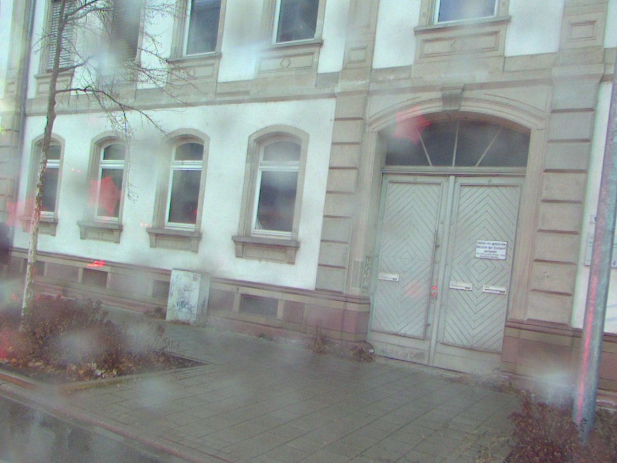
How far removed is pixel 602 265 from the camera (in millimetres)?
8094

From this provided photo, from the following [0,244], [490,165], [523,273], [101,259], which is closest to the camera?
[523,273]

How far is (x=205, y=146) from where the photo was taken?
469 inches

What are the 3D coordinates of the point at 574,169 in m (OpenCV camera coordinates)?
(3.80, -0.84, 8.30)

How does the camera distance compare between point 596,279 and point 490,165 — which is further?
point 490,165

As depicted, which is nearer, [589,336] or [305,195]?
[589,336]

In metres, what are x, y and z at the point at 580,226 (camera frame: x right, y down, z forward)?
(3.85, -0.06, 8.16)

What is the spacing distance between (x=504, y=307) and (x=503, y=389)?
1.45m

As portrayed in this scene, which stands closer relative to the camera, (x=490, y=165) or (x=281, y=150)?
(x=490, y=165)

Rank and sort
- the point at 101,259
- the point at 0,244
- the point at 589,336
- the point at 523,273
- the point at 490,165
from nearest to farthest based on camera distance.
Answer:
the point at 589,336 → the point at 523,273 → the point at 490,165 → the point at 0,244 → the point at 101,259

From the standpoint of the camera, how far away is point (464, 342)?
926cm

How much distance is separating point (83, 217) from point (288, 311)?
636cm

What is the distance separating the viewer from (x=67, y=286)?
1371 cm

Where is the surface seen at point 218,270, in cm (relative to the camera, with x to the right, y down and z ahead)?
(-185, 77, 1146)

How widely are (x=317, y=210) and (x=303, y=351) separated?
250cm

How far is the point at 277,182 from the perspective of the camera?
1112 cm

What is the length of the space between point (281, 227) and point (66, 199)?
21.2ft

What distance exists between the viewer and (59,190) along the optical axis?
14291 millimetres

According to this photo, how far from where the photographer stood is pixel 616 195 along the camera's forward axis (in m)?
8.07

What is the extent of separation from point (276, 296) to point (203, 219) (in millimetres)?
2393

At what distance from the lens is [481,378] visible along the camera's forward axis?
8336mm

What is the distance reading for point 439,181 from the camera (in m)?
9.82

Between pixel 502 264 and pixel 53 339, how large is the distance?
22.4ft
